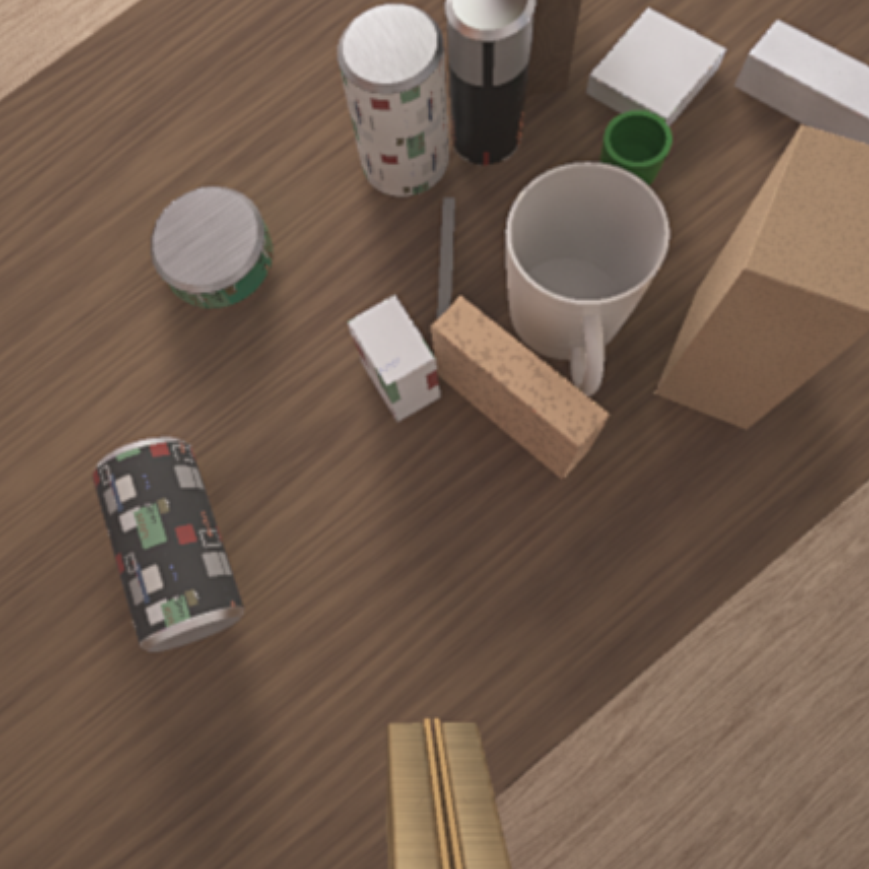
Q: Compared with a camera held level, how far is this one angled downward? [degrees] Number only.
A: 75
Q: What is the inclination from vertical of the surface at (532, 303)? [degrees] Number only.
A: 3
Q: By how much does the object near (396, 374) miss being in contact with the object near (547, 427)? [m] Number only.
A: 0.007
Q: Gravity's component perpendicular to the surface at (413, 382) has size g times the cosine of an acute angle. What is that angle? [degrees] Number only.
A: 89
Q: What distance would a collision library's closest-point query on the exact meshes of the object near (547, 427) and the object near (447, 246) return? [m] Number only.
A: 0.007
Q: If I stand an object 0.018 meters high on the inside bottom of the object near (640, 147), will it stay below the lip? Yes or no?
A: Yes
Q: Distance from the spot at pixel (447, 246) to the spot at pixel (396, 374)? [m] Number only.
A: 0.138
